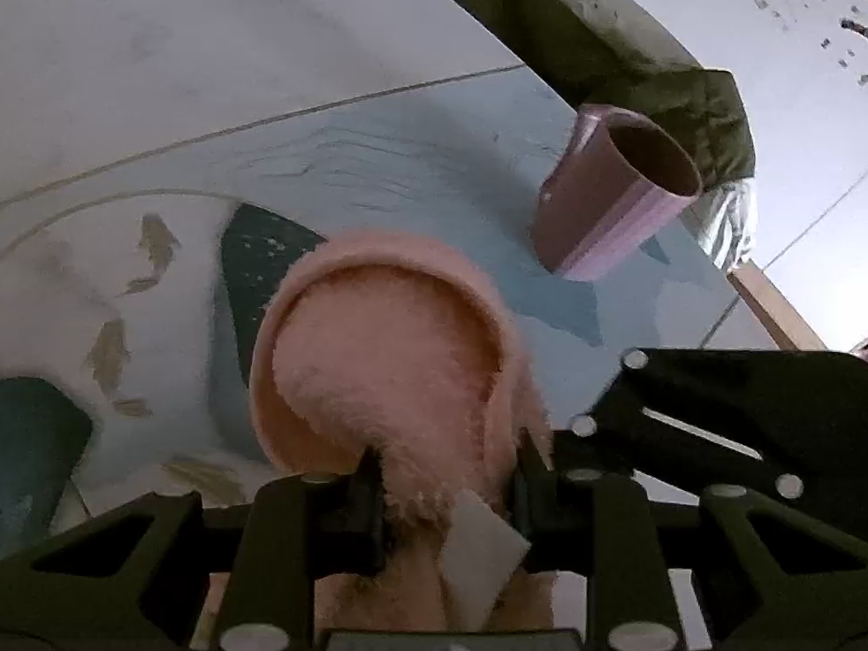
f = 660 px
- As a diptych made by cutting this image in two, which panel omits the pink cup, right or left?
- Left
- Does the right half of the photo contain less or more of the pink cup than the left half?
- More
